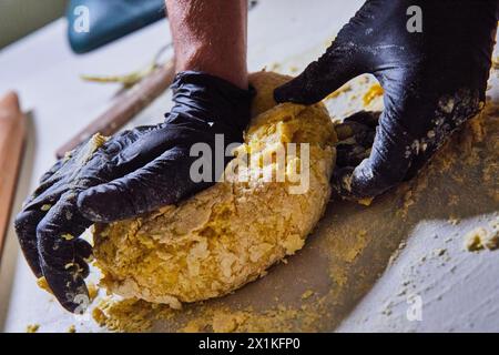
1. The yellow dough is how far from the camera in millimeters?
543
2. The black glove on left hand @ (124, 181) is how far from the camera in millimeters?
527
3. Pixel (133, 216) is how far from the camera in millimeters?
538
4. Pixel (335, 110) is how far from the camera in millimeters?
695
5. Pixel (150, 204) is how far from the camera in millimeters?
535
